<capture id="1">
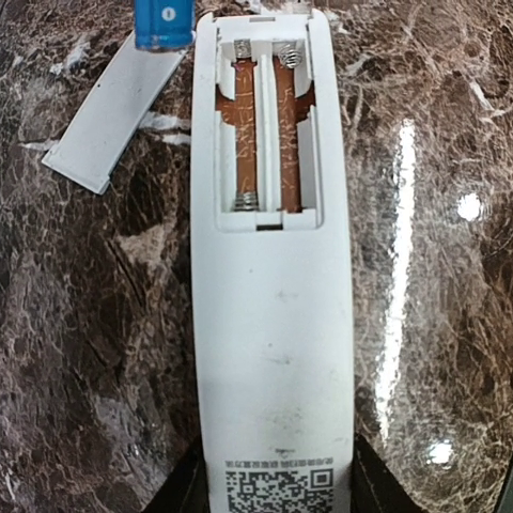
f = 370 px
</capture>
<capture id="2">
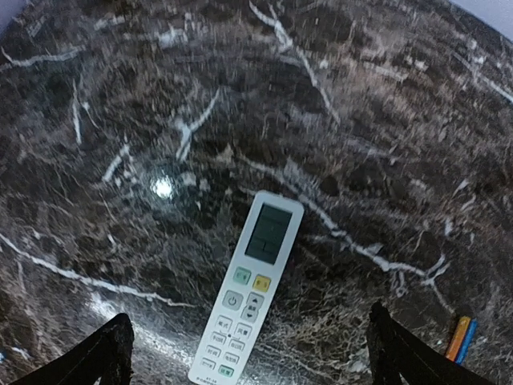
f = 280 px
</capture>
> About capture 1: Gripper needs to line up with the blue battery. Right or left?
left
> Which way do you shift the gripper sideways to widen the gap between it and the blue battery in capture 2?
left
